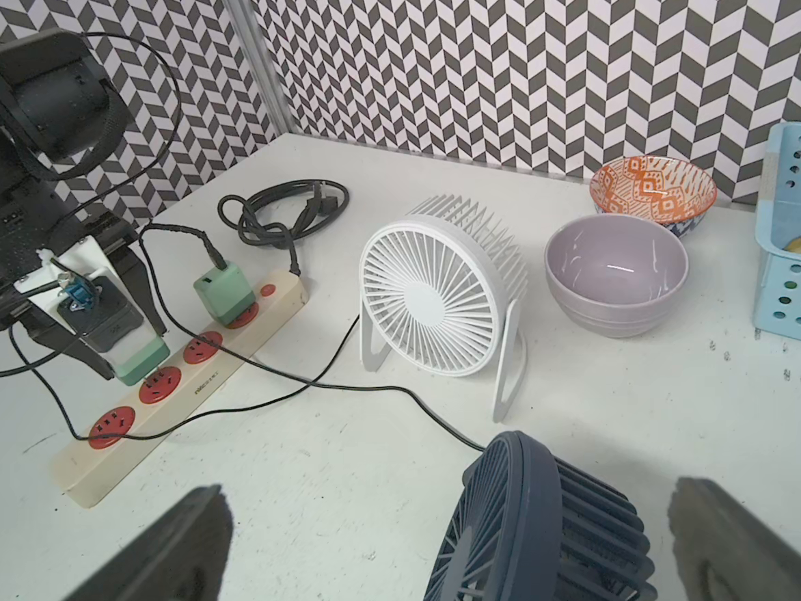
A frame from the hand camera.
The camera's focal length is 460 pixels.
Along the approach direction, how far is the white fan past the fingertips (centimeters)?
Roughly 21.3 cm
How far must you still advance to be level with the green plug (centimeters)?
Roughly 31.0 cm
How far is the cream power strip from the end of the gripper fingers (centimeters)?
Roughly 39.0 cm
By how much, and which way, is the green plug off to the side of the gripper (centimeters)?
Left: 19.3 cm
